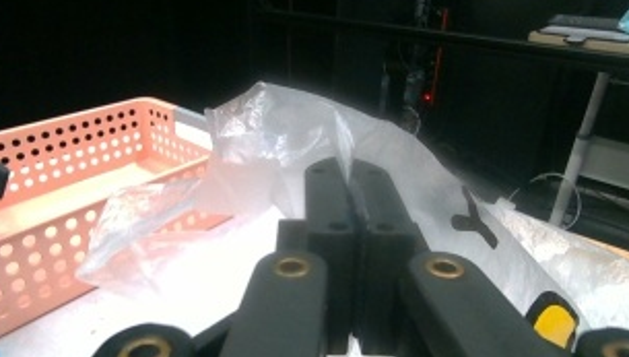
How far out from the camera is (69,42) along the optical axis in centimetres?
111.7

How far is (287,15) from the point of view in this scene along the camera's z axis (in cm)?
129.9

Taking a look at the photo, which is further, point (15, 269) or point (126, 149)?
point (126, 149)

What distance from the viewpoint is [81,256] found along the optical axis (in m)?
0.343

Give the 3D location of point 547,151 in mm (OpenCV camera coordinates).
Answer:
(884, -102, 1713)

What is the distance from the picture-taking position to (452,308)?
6.2cm

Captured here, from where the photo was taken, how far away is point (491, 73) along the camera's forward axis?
1.828 meters

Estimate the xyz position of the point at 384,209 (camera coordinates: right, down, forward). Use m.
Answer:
(0.014, 0.006, 0.088)

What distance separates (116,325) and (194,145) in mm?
238

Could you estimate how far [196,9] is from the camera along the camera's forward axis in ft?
4.690

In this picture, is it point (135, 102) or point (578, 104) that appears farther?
point (578, 104)

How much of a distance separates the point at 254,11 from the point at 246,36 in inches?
3.04

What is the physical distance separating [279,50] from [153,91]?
0.435 metres

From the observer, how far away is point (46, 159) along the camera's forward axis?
488 mm

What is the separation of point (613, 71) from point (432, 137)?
3.927 ft

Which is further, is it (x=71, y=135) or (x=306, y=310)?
(x=71, y=135)

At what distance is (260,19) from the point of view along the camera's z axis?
4.480 ft
